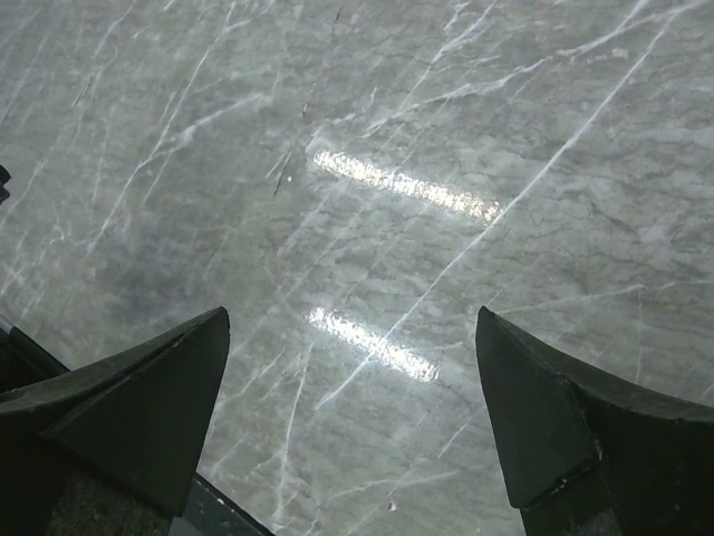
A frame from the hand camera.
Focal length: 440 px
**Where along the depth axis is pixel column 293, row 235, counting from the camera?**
33.5 cm

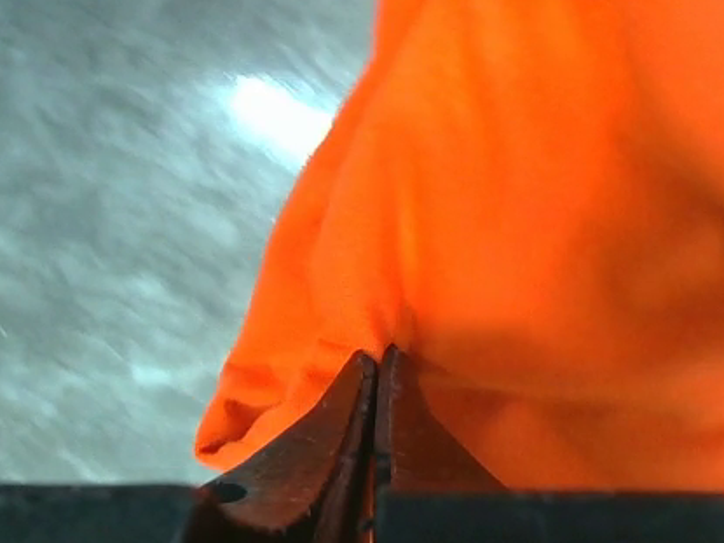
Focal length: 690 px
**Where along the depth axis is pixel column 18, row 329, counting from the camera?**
18.3 cm

